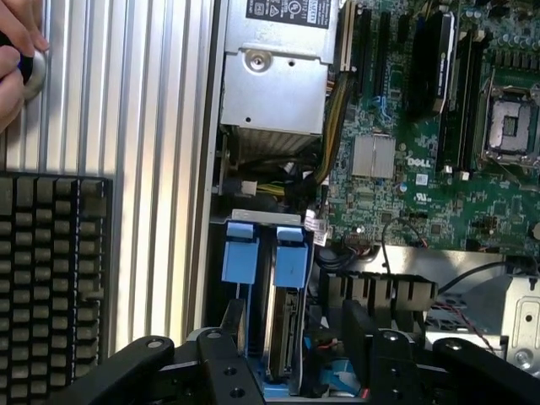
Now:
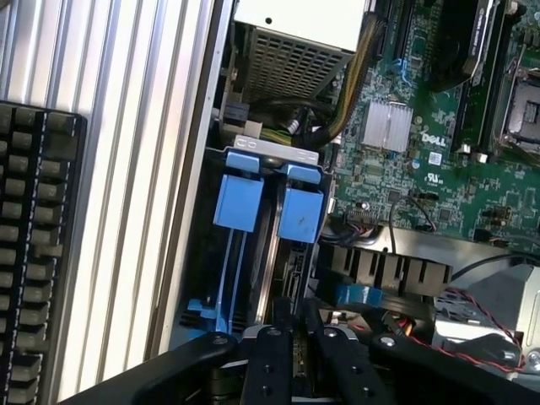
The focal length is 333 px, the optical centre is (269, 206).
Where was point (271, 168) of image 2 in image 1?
[265, 227]
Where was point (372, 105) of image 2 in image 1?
[357, 139]
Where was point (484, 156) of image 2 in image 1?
[466, 174]
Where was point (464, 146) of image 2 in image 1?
[446, 167]
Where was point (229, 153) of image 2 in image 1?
[229, 223]
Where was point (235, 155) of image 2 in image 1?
[233, 225]
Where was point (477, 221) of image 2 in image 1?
[467, 231]
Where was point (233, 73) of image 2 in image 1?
[226, 154]
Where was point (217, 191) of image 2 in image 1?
[222, 252]
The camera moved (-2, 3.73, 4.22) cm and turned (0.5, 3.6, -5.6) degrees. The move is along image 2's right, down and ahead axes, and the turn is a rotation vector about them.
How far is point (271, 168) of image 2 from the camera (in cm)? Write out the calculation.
Same point in image 1: (265, 227)
Lens distortion: small
Without the rotation = (265, 227) rotated by (-0.5, -3.6, 5.6) degrees = (242, 228)
Shift in y = 228 - 168 = 60 px
Pixels from centre = 228 - 206 = 22 px
Depth = (focal length * move down - pixels from centre * move ahead) / shift = (333 * 3.73 - 22 * 4.22) / 60 = (1242.09 - 92.84) / 60 = 1149.25 / 60 = 19.2 cm
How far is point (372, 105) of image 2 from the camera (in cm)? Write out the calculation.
Same point in image 1: (357, 139)
Lens distortion: small
Without the rotation = (357, 139) rotated by (-0.5, -3.6, 5.6) degrees = (341, 151)
Shift in y = 151 - 105 = 46 px
Pixels from centre = 151 - 206 = -55 px
Depth = (focal length * move down - pixels from centre * move ahead) / shift = (333 * 3.73 - (-55) * 4.22) / 46 = (1242.09 - (-232.1)) / 46 = 1474.19 / 46 = 32.0 cm
